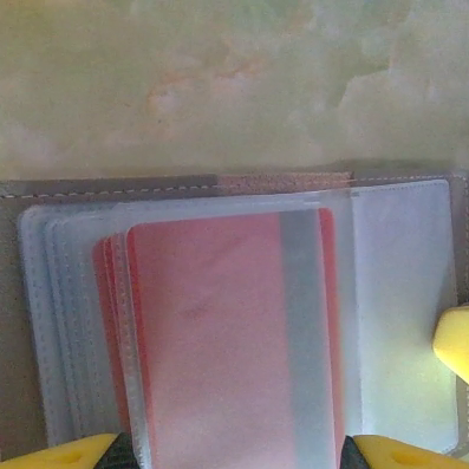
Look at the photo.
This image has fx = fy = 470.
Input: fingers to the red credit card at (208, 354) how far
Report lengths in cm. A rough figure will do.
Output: 2 centimetres
